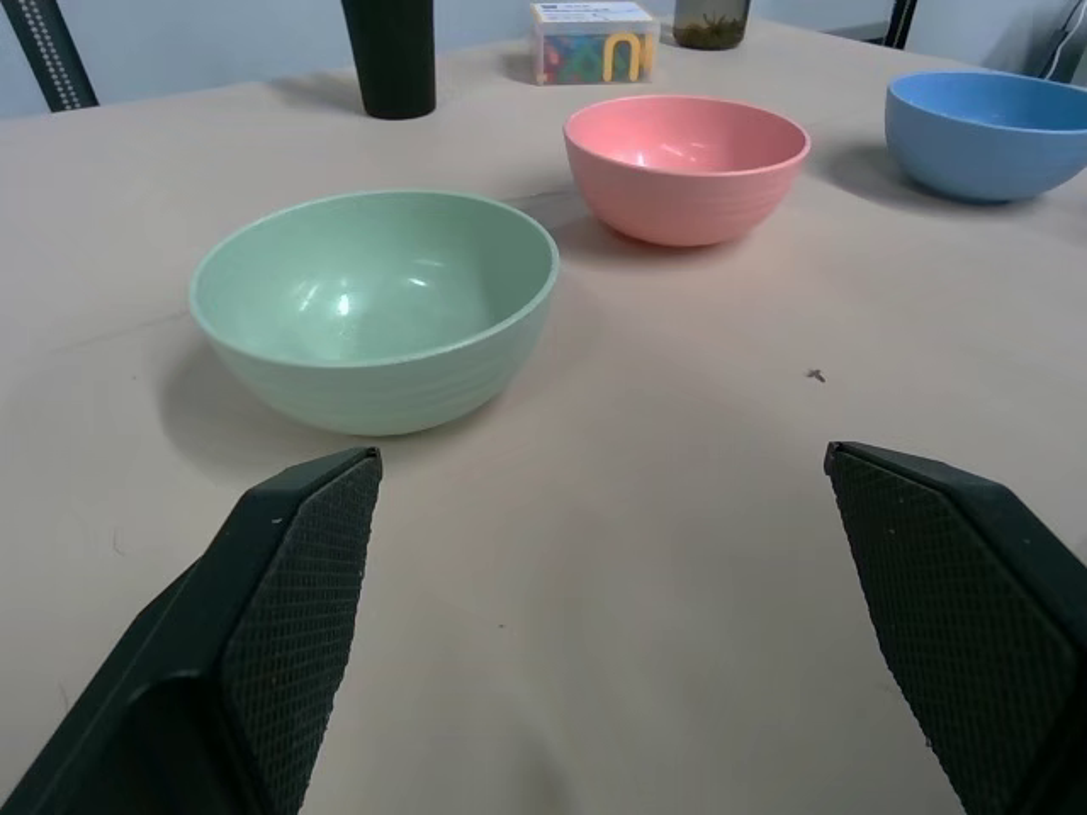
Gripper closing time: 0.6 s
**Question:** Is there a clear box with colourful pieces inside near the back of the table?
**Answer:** Yes, there is.

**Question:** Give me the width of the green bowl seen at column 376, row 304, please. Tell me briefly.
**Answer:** Looks like 0.115 metres.

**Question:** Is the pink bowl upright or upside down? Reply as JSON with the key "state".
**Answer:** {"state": "upright"}

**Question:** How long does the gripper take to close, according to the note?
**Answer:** The gripper takes 0.6 s to close.

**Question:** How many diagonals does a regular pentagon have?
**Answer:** A regular pentagon has five diagonals.

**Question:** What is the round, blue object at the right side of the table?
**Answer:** It is a blue bowl.

